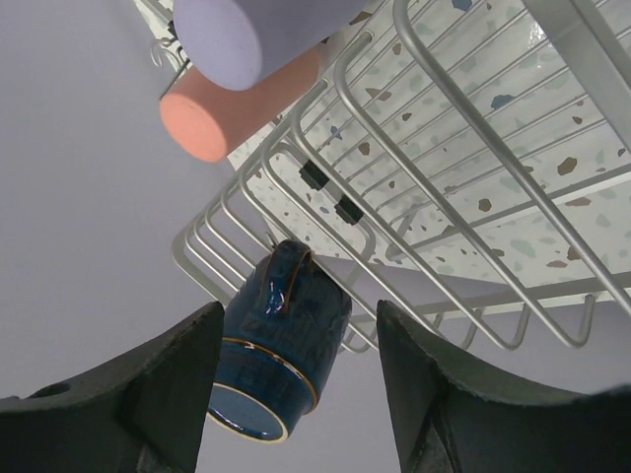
<question>Suppose a laser rangefinder on the camera measures both. Which reflection returns later, the beige cup seen at [209, 118] or the dark blue-black cup seen at [286, 322]? Format: JSON</question>
<answer>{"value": "the beige cup"}</answer>
<question>Judging sizes from this photo as if everything were the same distance away, would you underestimate or overestimate the size of the dark blue-black cup seen at [286, 322] relative to the beige cup seen at [209, 118]? Format: JSON</question>
<answer>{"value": "overestimate"}</answer>
